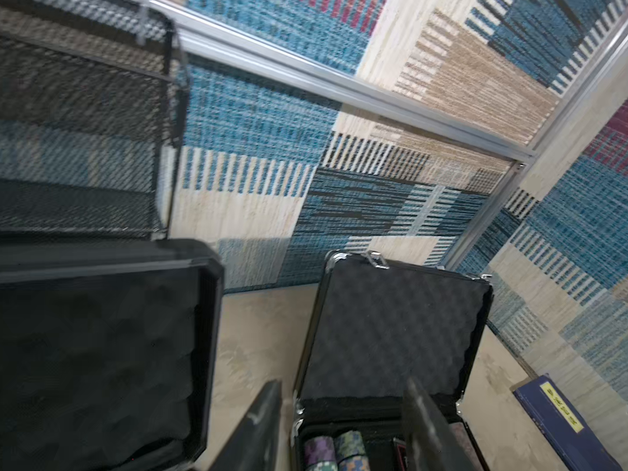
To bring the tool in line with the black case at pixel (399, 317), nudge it right.
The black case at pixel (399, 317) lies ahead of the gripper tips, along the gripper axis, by 27.5 cm.
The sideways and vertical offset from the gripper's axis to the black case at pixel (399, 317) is 8.4 cm right and 23.2 cm down.
